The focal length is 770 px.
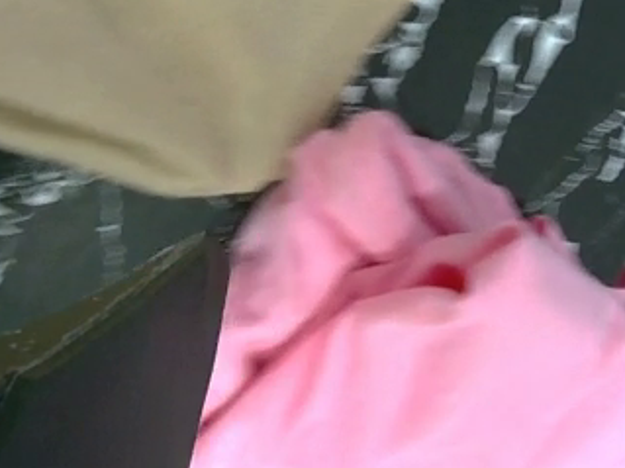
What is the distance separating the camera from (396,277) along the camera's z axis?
0.793 feet

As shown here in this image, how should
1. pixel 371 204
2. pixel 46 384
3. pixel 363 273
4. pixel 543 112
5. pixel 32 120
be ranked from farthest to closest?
pixel 543 112
pixel 363 273
pixel 371 204
pixel 32 120
pixel 46 384

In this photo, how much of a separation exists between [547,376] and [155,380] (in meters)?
0.19

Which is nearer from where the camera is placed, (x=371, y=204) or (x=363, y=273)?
(x=371, y=204)

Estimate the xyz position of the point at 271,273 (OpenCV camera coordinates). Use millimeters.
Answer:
(-12, 12, 241)

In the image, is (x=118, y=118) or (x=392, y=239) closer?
(x=118, y=118)

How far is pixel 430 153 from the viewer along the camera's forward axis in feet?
0.82

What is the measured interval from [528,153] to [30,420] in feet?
0.76

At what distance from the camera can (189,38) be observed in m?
0.21

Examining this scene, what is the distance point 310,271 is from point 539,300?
71 millimetres

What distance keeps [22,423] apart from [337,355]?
0.536 feet

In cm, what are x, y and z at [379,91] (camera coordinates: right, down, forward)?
(2.2, -4.7, 24.8)

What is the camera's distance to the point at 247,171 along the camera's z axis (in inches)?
9.14

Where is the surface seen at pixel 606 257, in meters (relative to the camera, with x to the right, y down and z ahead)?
(0.130, 0.011, 0.328)

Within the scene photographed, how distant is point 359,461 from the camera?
0.27m

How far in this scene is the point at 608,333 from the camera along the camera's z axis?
285mm

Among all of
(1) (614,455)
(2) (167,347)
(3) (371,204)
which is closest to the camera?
(2) (167,347)

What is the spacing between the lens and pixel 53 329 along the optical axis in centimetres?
10.7

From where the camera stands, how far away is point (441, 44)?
0.817 feet

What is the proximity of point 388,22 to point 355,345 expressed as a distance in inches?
3.99

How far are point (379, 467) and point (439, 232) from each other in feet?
0.28

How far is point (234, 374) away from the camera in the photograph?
0.25 meters

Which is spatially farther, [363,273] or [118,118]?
[363,273]
